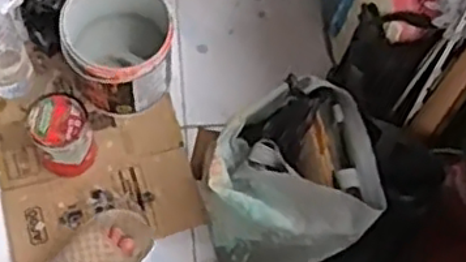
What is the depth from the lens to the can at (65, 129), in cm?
124.9
